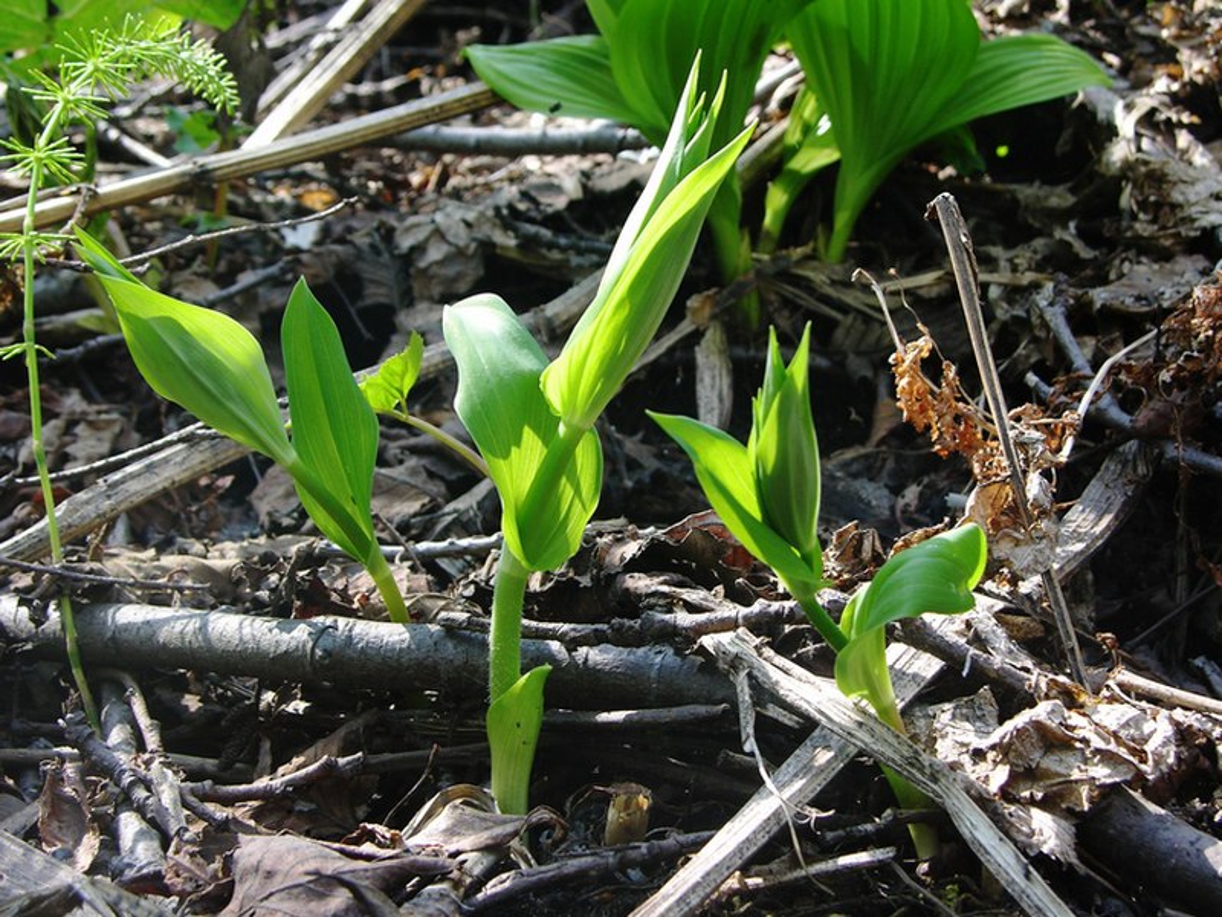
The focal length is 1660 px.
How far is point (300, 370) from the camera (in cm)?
47.4
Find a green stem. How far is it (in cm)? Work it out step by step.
Location: (35, 408)
Endpoints: (49, 115), (95, 729)
Size in the image = sqrt((95 - 49)**2 + (729 - 115)**2) = 616 px
Physical size ~ 19.2 cm
Depth = focal length * physical size / size in the image = 1660 * 19.2 / 616 = 51.7 cm
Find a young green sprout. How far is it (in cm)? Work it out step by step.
Location: (565, 407)
Endpoints: (498, 804), (694, 71)
Size in the image = sqrt((694 - 498)**2 + (804 - 71)**2) = 759 px
Physical size ~ 20.4 cm
Depth = focal length * physical size / size in the image = 1660 * 20.4 / 759 = 44.6 cm
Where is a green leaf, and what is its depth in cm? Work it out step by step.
Location: (634, 295)
Endpoints: (564, 417), (744, 130)
Size in the image = sqrt((744 - 564)**2 + (417 - 130)**2) = 339 px
Physical size ~ 8.5 cm
Depth = focal length * physical size / size in the image = 1660 * 8.5 / 339 = 41.6 cm
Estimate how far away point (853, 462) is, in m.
0.654
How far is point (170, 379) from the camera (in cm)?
45.1
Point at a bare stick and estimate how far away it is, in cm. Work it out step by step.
Location: (995, 405)
Endpoints: (940, 194), (1077, 680)
Size in the image = sqrt((1077 - 940)**2 + (680 - 194)**2) = 505 px
Physical size ~ 14.0 cm
Depth = focal length * physical size / size in the image = 1660 * 14.0 / 505 = 46.0 cm
